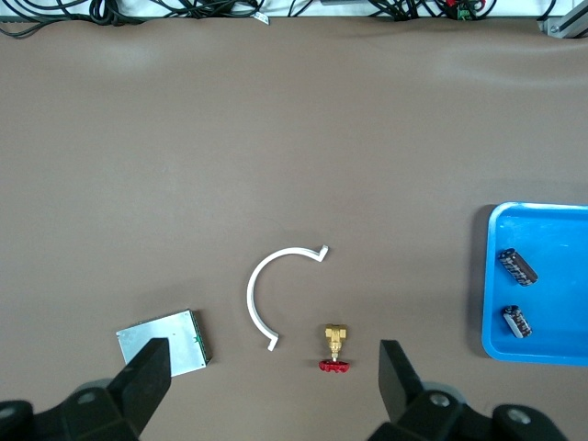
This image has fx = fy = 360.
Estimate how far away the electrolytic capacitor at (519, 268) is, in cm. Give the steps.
Real span ≈ 6.6 cm
Edge pixels: (503, 251), (532, 283)
Span in the image = √((532 - 503)² + (283 - 251)²) = 43 px
Depth = focal length · real span / span in the image = 360 · 6.6 / 43 = 55.3 cm
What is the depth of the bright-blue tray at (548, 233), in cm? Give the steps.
Real span ≈ 26.2 cm
Edge pixels: (535, 203), (535, 362)
Span in the image = 362 - 203 = 159 px
Depth = focal length · real span / span in the image = 360 · 26.2 / 159 = 59.3 cm
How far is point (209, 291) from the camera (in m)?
0.62
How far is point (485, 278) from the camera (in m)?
0.58
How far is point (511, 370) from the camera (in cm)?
61.1
